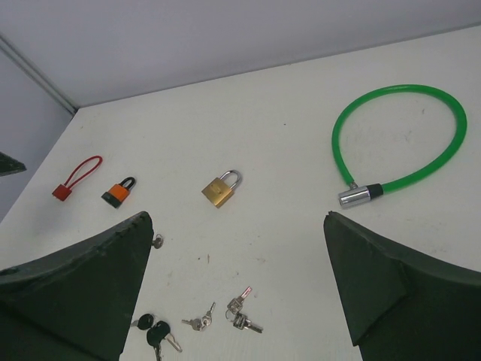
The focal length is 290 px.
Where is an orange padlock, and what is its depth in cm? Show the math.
Location: (119, 192)
Opposite edges: (109, 202), (133, 178)
Apparent size = sqrt((133 - 109)**2 + (202 - 178)**2) = 34 px
True size ~ 7.1 cm
Distance = focal length * true size / apparent size = 290 * 7.1 / 34 = 60.6 cm
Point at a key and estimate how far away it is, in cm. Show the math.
Location: (234, 306)
Opposite edges: (230, 311), (251, 290)
Apparent size = sqrt((251 - 230)**2 + (311 - 290)**2) = 30 px
True size ~ 3.9 cm
Distance = focal length * true size / apparent size = 290 * 3.9 / 30 = 37.7 cm
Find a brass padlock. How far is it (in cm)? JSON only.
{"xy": [218, 192], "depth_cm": 50.1}
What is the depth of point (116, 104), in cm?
85.7
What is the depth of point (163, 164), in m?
0.62
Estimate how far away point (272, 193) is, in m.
0.48
